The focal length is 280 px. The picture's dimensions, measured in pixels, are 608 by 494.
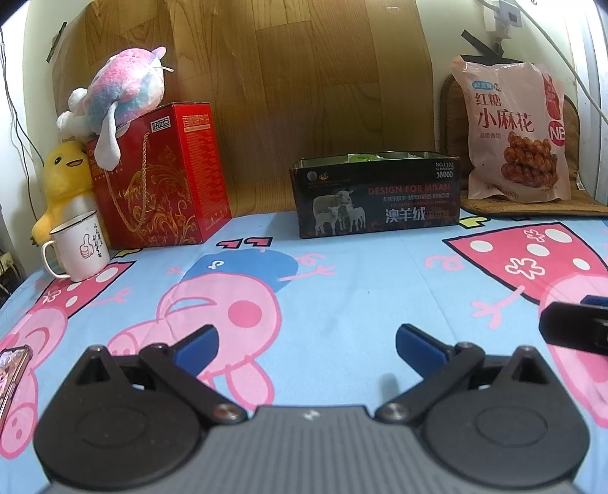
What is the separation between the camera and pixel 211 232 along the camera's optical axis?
40.6 cm

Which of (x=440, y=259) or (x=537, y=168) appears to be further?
(x=537, y=168)

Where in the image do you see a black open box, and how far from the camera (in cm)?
(376, 193), 31.6 cm

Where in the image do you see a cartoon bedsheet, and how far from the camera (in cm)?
(342, 288), 24.1 cm

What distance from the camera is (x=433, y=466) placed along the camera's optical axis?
0.038 metres

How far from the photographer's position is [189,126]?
332 millimetres

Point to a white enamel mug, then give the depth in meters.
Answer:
[77, 247], 0.310 meters

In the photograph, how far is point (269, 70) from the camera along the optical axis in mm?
376

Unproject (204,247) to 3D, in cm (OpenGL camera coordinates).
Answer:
(-14.3, 1.8, -36.1)

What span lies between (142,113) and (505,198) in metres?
0.581

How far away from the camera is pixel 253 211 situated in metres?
0.488

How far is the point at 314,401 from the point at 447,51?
547mm

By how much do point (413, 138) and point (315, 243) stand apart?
276 mm

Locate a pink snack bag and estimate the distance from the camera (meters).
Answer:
[516, 133], 0.320 meters

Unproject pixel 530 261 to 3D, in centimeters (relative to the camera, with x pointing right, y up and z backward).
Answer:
(22.3, -0.1, -22.5)

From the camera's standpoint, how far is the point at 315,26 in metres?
0.334

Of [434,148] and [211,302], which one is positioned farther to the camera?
[434,148]

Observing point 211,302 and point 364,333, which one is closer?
point 364,333

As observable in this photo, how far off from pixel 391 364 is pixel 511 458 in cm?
12.9

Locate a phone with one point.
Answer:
[11, 372]

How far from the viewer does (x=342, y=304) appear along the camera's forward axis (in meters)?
0.221

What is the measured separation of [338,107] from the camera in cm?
40.6

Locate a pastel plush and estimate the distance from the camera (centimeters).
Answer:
(121, 95), 27.7 centimeters
